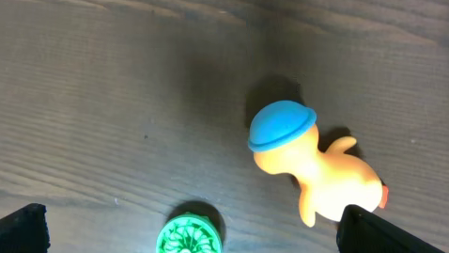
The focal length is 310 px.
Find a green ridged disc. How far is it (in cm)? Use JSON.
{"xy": [188, 247], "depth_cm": 23.2}
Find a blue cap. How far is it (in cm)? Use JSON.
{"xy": [282, 124], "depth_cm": 21.2}
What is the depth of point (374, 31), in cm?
26.3
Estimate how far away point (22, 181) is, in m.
0.285
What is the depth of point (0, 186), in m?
0.287
